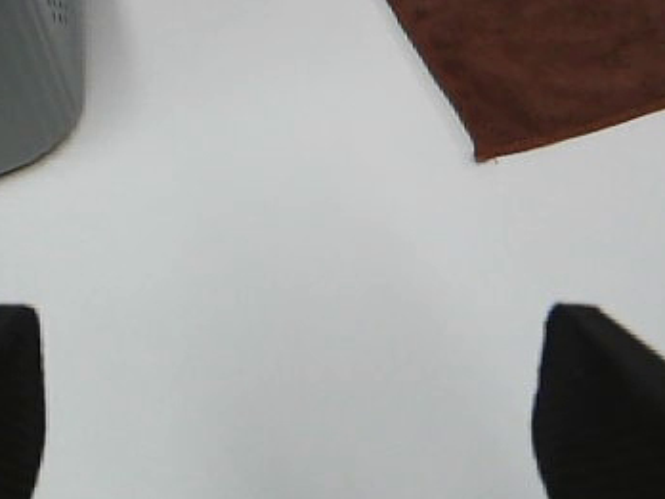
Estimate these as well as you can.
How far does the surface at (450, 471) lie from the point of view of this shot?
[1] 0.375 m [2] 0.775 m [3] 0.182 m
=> [1] 0.375 m
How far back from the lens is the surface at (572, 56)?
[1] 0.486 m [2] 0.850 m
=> [1] 0.486 m
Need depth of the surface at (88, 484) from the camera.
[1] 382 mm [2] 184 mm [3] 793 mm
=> [1] 382 mm
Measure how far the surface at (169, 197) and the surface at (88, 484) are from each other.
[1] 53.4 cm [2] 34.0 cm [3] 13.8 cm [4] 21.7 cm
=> [3] 13.8 cm
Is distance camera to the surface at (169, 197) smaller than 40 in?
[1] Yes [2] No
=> [1] Yes
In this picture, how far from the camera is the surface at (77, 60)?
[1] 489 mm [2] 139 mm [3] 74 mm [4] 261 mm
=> [1] 489 mm
